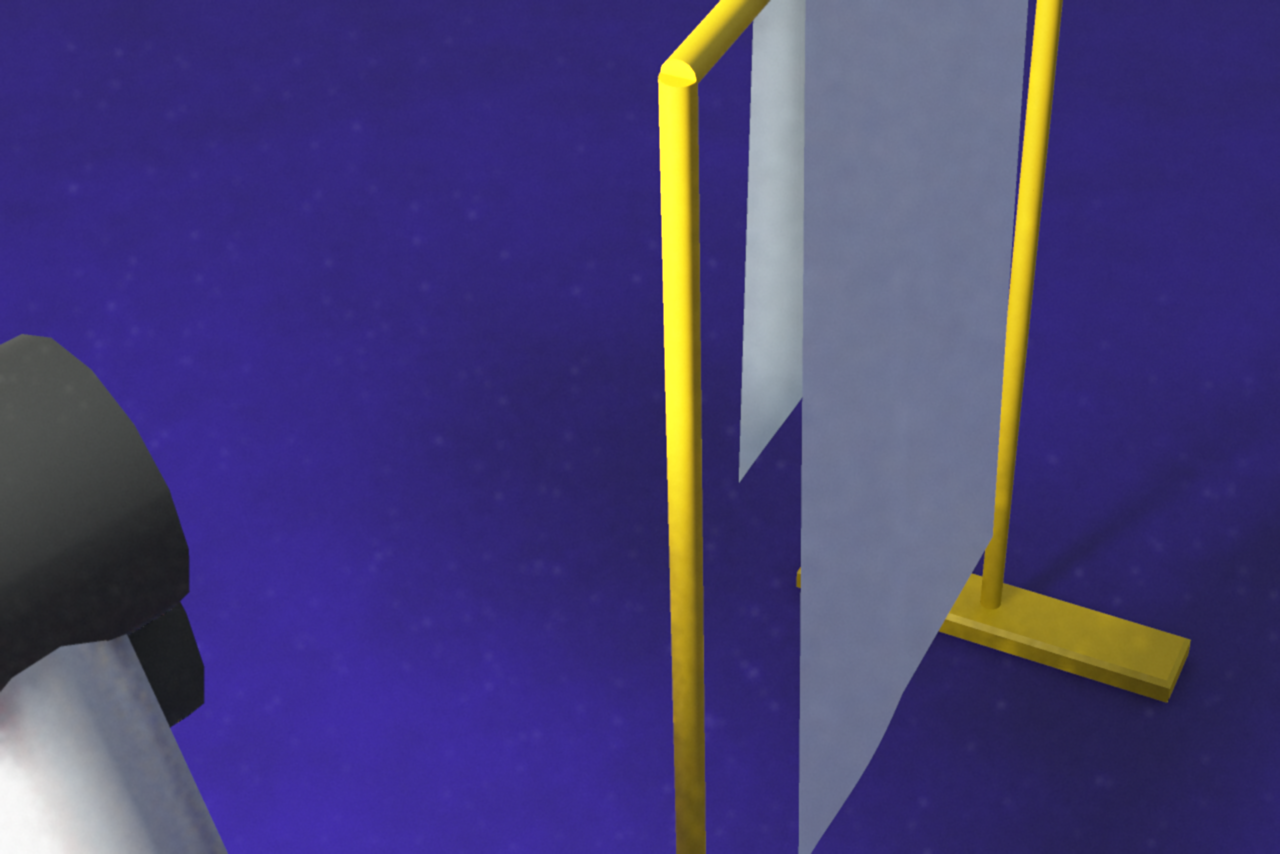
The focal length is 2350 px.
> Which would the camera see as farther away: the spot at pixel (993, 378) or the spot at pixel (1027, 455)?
It would be the spot at pixel (1027, 455).
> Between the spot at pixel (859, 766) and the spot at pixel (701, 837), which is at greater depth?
I'd go with the spot at pixel (859, 766).
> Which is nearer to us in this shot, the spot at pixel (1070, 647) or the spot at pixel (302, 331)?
Should be the spot at pixel (1070, 647).
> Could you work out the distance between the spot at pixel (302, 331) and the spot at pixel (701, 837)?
Close to 533 mm.
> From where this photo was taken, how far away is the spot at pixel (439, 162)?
About 1250 mm from the camera.
